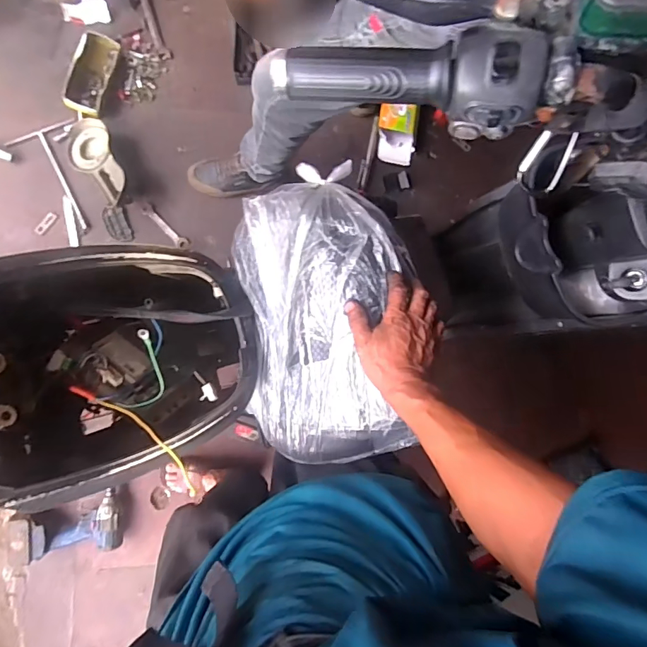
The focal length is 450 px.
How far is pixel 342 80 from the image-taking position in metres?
0.30

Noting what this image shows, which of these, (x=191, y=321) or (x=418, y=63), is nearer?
(x=418, y=63)

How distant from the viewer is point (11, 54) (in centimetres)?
119.3

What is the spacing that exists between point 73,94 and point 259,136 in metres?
0.62

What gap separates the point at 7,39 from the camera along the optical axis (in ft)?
3.90

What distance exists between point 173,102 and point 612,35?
1216 mm

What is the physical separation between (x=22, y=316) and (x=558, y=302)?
2.253ft

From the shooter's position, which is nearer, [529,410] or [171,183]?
[171,183]

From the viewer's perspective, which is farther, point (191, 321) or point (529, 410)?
point (529, 410)

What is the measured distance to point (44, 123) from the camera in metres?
1.19

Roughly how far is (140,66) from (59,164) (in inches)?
13.53

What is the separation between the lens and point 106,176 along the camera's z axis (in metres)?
1.16

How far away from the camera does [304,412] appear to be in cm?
58.7

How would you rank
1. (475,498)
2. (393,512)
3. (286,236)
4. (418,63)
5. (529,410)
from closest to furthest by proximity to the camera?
(418,63), (475,498), (393,512), (286,236), (529,410)

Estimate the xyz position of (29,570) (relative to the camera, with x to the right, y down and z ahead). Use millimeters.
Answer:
(-736, 617, 1181)

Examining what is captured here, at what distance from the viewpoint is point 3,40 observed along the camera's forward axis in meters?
1.19

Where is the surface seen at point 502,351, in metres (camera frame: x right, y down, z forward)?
(0.543, 0.084, 1.370)

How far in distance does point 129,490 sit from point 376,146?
115.5 cm

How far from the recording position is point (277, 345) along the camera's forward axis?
1.830ft

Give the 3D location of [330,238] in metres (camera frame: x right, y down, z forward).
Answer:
(0.009, -0.105, 0.557)

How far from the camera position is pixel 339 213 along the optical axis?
56.3cm

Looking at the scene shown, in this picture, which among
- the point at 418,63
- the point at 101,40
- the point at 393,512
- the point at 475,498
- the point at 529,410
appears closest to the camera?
the point at 418,63

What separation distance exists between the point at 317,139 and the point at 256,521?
107.8 cm
